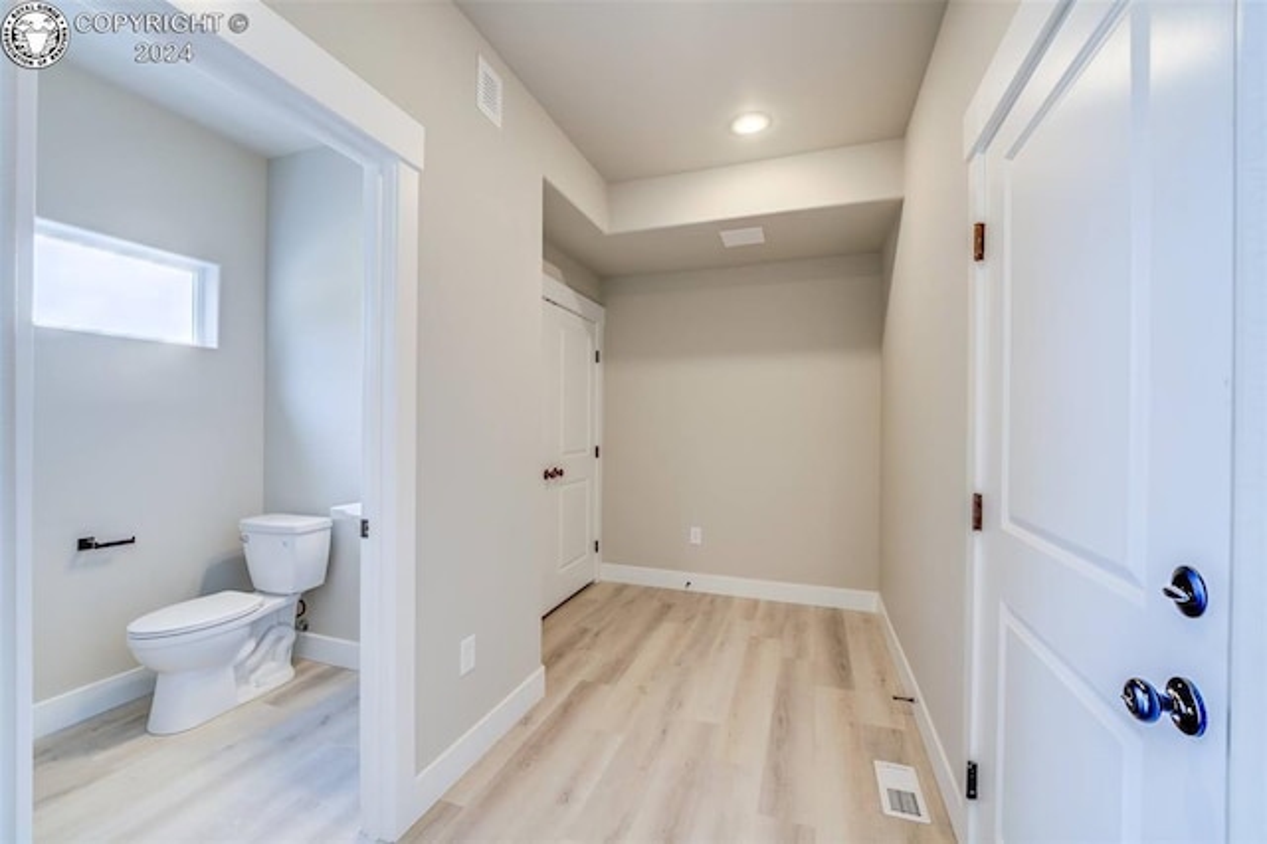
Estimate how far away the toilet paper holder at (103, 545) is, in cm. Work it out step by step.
Opposite edges: (76, 545), (136, 538)
Physical size ≈ 24.8 cm
Apparent size = √((136 - 76)² + (545 - 538)²) = 60 px
Focal length ≈ 510 px
Distance = focal length × physical size / apparent size = 510 × 24.8 / 60 = 210.8 cm
